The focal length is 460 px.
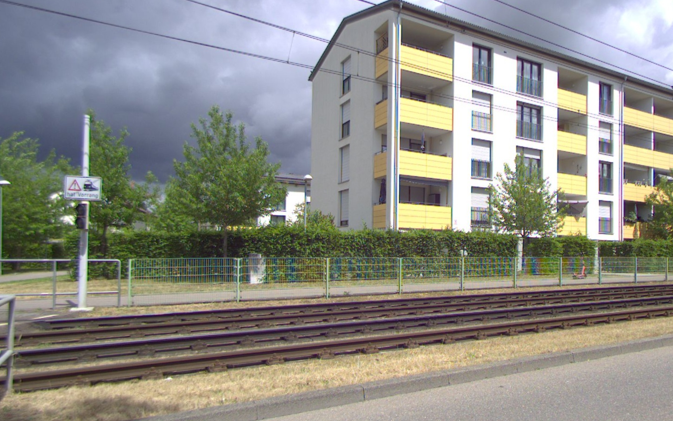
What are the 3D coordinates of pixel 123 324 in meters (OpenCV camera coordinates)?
(-4.20, 2.19, 9.45)

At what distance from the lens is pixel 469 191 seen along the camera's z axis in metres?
26.3

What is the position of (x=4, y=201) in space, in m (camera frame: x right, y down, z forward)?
(-20.87, -0.49, 31.28)

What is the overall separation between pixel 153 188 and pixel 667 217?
3393cm

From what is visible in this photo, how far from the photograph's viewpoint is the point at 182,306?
11.1 m

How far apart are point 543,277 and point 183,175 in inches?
597

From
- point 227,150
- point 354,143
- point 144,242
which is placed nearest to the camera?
point 227,150

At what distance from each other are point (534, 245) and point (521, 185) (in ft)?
10.7

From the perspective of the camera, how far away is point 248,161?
16.9 m

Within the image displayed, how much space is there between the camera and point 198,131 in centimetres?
1707

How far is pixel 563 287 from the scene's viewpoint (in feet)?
50.6

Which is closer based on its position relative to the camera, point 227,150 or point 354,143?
point 227,150

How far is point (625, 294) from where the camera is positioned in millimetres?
13991

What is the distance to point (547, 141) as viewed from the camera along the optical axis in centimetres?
2896

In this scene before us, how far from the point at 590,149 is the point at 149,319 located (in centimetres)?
3073

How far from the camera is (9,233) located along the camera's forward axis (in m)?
32.7

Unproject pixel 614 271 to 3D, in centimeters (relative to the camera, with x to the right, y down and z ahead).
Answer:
(1482, 309, 2285)

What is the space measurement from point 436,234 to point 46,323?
51.5ft

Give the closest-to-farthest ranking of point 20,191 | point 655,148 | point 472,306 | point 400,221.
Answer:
point 472,306 → point 400,221 → point 20,191 → point 655,148

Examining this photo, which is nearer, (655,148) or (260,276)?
(260,276)

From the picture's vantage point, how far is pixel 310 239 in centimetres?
1875

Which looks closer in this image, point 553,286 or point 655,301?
point 655,301

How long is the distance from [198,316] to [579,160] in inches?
1155
